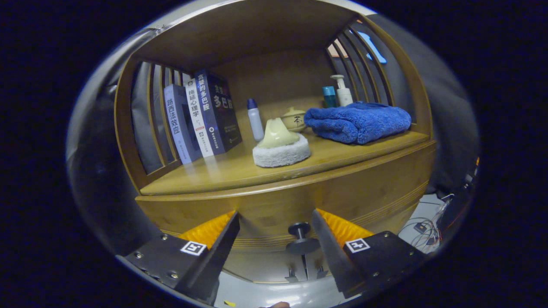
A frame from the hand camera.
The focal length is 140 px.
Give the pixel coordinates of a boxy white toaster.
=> This photo doesn't show any boxy white toaster.
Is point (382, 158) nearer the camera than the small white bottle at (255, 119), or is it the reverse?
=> Point (382, 158).
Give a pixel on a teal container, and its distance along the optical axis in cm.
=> (329, 96), 37 centimetres
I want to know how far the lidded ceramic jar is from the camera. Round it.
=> 35 centimetres.
